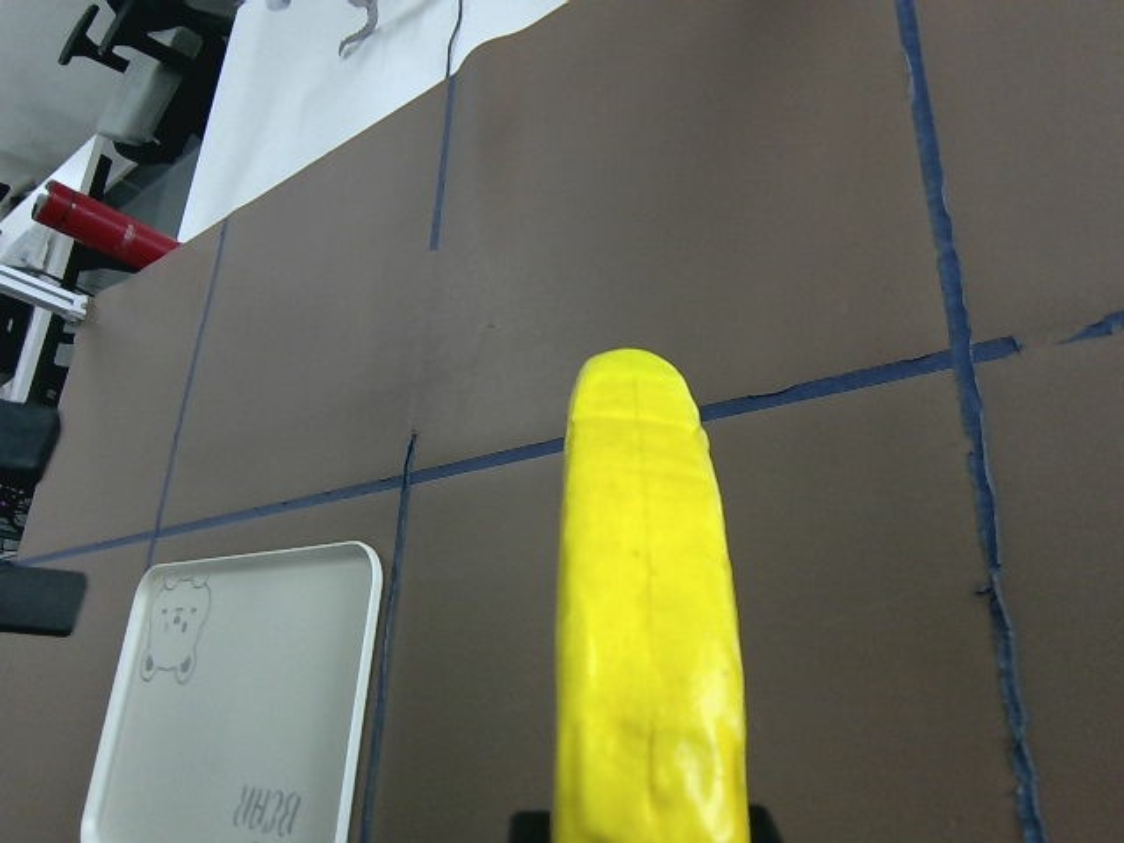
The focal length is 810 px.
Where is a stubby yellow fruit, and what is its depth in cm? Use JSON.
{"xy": [650, 771], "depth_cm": 10.5}
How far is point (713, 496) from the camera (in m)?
0.13
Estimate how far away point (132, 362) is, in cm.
106.2
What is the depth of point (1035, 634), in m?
0.34
